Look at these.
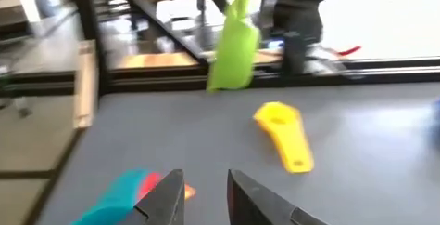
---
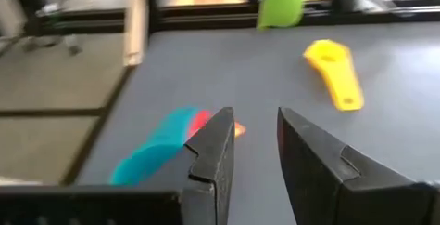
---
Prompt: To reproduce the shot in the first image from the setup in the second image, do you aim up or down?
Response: up

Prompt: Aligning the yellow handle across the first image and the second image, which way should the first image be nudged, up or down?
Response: up

